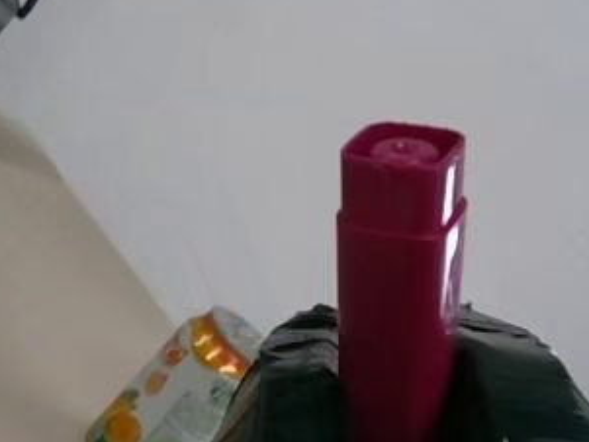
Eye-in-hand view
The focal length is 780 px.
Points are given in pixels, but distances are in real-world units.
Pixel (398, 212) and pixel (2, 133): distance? roughly 747 millimetres
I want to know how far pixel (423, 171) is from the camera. roughly 63 millimetres
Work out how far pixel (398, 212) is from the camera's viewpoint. roughly 64 millimetres
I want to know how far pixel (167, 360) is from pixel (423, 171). roughly 340 millimetres
